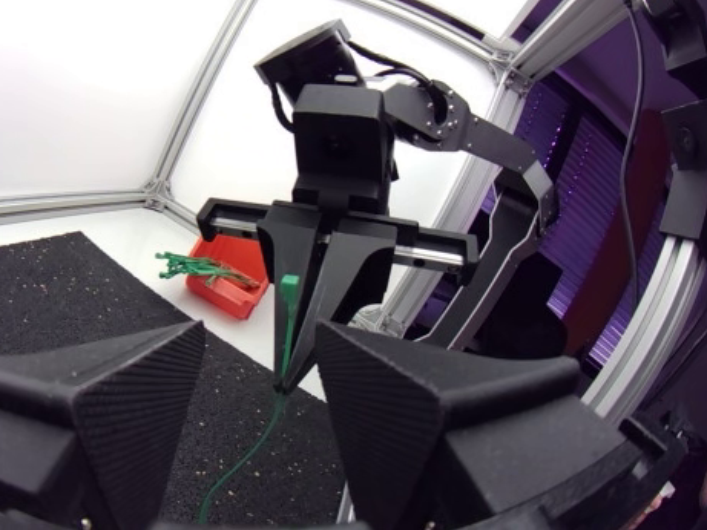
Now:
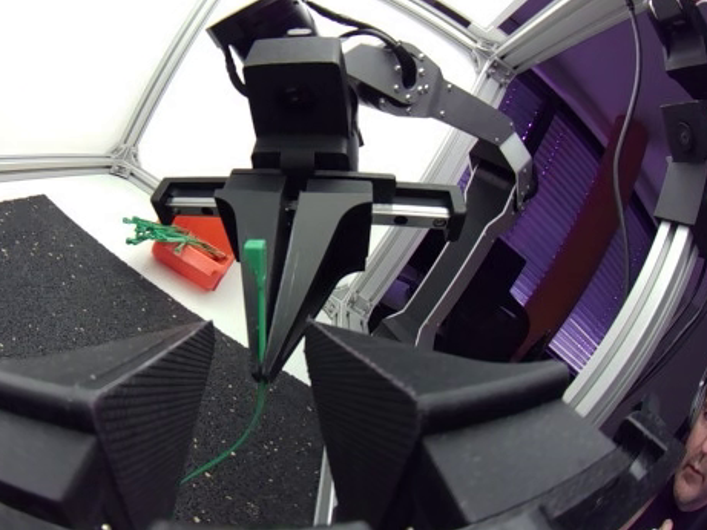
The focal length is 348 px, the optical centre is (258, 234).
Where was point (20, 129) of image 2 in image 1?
[54, 169]
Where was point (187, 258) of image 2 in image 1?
[219, 289]
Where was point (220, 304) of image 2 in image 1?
[252, 332]
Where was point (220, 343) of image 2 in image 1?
[250, 368]
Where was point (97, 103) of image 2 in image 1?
[128, 141]
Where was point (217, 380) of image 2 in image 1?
[246, 405]
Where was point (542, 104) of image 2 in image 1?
[568, 107]
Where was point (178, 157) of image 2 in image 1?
[210, 189]
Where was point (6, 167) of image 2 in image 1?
[43, 206]
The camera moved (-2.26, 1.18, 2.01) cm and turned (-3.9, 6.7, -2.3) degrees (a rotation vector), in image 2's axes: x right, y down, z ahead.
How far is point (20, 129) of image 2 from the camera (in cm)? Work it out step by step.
Match in image 1: (54, 169)
Lens distortion: too large to triangulate
Depth by eye ≈ 53.9 cm
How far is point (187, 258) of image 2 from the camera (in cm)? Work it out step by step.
Match in image 1: (219, 289)
Lens distortion: small
With the camera's turn undone = (219, 289) rotated by (3.9, -6.7, 2.3) degrees = (176, 263)
Parallax in x = 176 - 187 = -11 px
Pixels from centre = 176 - 258 = -82 px
Depth = (focal length · move right - pixels from centre · move ahead) / parallax = (348 · (-2.26) - (-82) · 2.01) / (-11) = (-786.48 - (-164.82)) / (-11) = -621.66 / (-11) = 56.5 cm
